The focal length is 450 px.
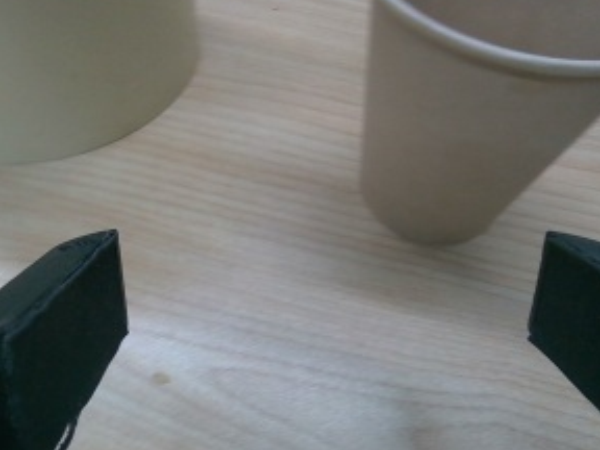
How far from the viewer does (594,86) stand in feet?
0.312

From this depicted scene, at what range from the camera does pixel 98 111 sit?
0.166m

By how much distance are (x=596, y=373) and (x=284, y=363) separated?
83mm

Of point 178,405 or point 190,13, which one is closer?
point 178,405

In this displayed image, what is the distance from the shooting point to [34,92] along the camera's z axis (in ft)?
0.484

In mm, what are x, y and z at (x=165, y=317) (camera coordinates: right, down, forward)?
(-43, 29, 142)

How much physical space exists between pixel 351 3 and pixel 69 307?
231 mm

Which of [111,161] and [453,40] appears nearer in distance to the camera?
[453,40]

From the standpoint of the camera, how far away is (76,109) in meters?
0.160

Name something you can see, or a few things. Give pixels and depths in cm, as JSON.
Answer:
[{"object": "paper cup", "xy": [492, 103], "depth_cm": 10.1}]

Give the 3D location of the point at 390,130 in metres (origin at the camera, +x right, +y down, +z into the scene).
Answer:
(0.026, -0.027, 0.130)

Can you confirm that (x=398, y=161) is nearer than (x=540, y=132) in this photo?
No

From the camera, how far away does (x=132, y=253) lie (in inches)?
6.08

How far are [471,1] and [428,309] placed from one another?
10.1 centimetres

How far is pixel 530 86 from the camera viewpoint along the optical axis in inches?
3.74

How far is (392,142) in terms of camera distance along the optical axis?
13.3 centimetres

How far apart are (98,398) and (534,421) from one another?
0.125 metres

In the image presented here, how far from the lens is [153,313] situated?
143 millimetres
